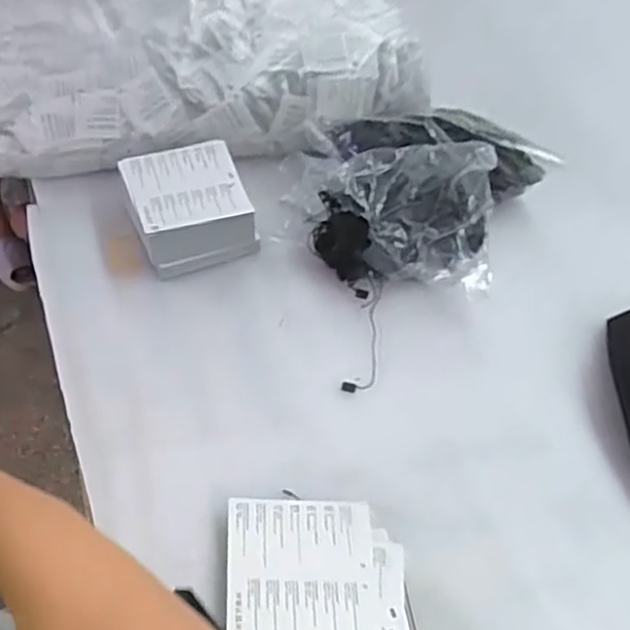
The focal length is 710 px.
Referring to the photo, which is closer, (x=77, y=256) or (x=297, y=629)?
(x=297, y=629)

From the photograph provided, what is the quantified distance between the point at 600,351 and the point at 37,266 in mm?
455

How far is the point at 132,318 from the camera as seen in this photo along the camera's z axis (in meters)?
0.569

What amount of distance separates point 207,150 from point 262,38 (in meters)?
0.113

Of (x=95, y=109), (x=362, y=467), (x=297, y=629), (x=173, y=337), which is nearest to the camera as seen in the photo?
(x=297, y=629)

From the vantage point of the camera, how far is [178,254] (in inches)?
23.28

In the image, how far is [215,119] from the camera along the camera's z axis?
2.128 ft

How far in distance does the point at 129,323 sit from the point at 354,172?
0.210 meters

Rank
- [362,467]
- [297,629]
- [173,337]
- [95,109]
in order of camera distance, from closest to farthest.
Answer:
[297,629] < [362,467] < [173,337] < [95,109]

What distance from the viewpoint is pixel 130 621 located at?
23.1 centimetres

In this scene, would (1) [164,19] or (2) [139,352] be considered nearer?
(2) [139,352]

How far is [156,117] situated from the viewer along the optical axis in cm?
63.7

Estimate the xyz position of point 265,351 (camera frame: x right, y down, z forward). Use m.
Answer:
(-0.040, 0.029, 0.552)

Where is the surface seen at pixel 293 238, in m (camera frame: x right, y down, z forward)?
(-0.022, -0.062, 0.630)

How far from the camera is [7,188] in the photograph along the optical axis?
1631mm

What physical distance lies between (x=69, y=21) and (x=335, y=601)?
562 millimetres

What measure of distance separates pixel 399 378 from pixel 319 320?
0.078 meters

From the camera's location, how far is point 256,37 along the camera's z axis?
68.4 centimetres

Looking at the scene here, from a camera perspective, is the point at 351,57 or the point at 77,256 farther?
the point at 351,57

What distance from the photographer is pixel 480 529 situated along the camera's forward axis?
483 millimetres

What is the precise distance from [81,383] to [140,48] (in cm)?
30.8

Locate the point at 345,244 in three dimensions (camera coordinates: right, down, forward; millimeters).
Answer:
(19, -52, 590)

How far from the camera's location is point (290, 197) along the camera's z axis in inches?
25.72
